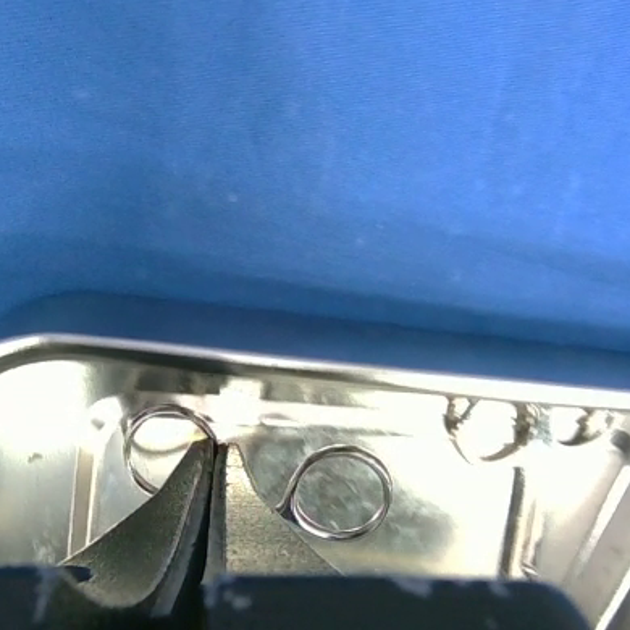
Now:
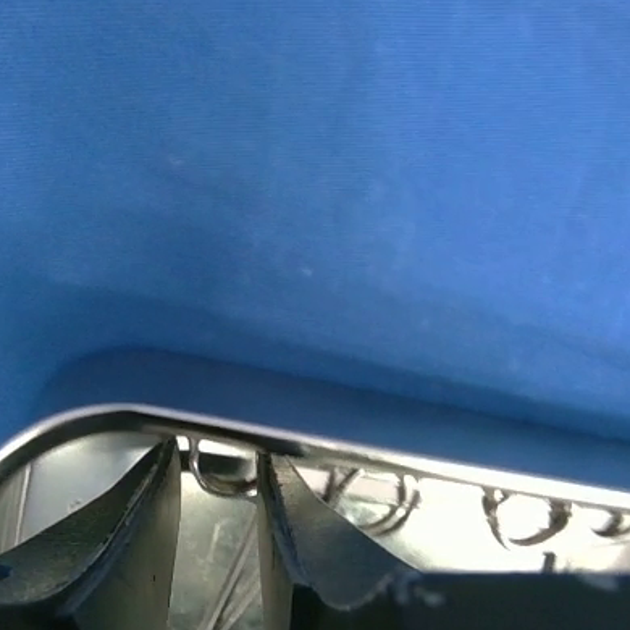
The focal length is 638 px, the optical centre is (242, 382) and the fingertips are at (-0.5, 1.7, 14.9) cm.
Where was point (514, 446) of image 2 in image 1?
[467, 358]
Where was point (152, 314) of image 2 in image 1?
[82, 255]
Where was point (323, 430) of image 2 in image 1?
[261, 350]
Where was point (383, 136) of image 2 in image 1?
[292, 49]
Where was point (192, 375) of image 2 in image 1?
[128, 313]
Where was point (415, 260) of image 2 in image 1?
[342, 177]
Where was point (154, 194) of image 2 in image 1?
[64, 130]
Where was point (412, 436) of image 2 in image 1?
[354, 355]
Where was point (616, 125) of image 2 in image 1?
[532, 16]
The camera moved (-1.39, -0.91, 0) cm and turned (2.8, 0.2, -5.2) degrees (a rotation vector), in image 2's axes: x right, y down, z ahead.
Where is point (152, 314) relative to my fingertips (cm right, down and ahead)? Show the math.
Same point in image 1: (82, 255)
Lens distortion: small
With the camera's turn undone = (82, 255) rotated by (-2.8, -0.2, 5.2) degrees = (92, 273)
Shift in x = 92 − 152 = -60 px
Pixels from centre = 92 − 242 = -150 px
Depth = (focal length × move right − pixels from centre × move ahead) / shift = (638 × (-1.39) − (-150) × 0) / (-60) = (-886.82 − 0) / (-60) = -886.82 / (-60) = 14.8 cm
Right of the camera = (x − centre x) × depth / focal length = (152 − 242) × 14.8 / 638 = -2.1 cm
Down from the camera = (y − centre y) × depth / focal length = (314 − 382) × 14.8 / 638 = -1.6 cm
Offset = (right, down, depth) − fingertips = (-2.1, -1.6, 14.8) − (-0.5, 1.7, 14.9) = (-1.6, -3.3, -0.1) cm
Is that point where the fingertips would close? no
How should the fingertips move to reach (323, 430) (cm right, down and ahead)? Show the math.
Same point in image 1: (261, 350)
Lens distortion: small
With the camera's turn undone = (261, 350) rotated by (-2.8, -0.2, 5.2) degrees = (260, 383)
Shift in x = 260 − 323 = -63 px
Pixels from centre = 260 − 242 = 18 px
Depth = (focal length × move right − pixels from centre × move ahead) / shift = (638 × (-1.39) − 18 × 0) / (-63) = (-886.82 − 0) / (-63) = -886.82 / (-63) = 14.1 cm
Right of the camera = (x − centre x) × depth / focal length = (323 − 242) × 14.1 / 638 = 1.8 cm
Down from the camera = (y − centre y) × depth / focal length = (430 − 382) × 14.1 / 638 = 1.1 cm
Offset = (right, down, depth) − fingertips = (1.8, 1.1, 14.1) − (-0.5, 1.7, 14.9) = (2.3, -0.6, -0.8) cm
Is that point where the fingertips would close? maybe
